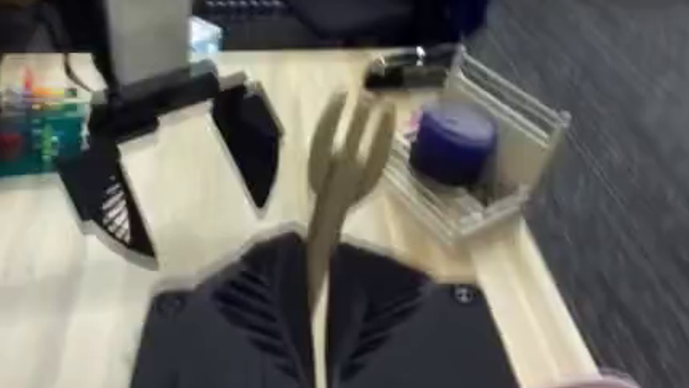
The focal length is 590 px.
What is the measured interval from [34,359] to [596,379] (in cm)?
50.7

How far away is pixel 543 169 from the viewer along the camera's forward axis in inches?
27.98

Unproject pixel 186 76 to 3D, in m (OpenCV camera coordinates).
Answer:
(-0.125, -0.093, 0.458)

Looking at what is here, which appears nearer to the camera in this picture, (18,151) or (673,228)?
(18,151)

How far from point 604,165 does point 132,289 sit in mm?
1994

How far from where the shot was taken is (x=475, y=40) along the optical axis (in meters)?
2.801

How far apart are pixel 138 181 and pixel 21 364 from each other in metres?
0.273

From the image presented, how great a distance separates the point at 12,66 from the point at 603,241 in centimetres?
173.9

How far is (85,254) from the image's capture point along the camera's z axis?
65.4cm

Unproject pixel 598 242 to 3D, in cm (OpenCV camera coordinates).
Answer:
(81.1, 15.7, 192.3)

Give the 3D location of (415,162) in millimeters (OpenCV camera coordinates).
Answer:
(90, -40, 748)

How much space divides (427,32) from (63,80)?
3.810 feet

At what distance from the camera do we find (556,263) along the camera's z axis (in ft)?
6.045

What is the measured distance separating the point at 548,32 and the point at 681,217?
4.063 ft

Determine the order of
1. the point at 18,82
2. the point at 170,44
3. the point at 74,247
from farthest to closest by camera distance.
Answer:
the point at 18,82 > the point at 74,247 > the point at 170,44

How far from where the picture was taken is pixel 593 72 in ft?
8.818

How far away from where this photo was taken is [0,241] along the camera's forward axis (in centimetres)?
65.3

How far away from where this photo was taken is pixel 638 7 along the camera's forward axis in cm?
323.1

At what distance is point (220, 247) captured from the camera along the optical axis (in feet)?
2.242

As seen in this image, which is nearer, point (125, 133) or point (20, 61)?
point (125, 133)

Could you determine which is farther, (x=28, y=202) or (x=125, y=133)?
(x=28, y=202)

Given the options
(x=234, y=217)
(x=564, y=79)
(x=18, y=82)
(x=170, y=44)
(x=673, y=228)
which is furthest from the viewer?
(x=564, y=79)

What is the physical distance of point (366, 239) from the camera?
715 mm
